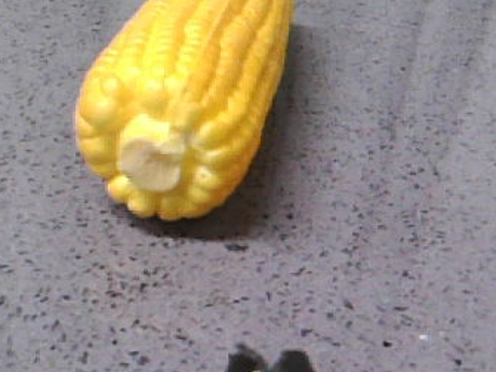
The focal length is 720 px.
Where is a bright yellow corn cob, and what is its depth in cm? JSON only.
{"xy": [173, 101], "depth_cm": 18.2}
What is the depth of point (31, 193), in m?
0.21
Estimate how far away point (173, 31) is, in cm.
19.8
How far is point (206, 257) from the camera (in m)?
0.20
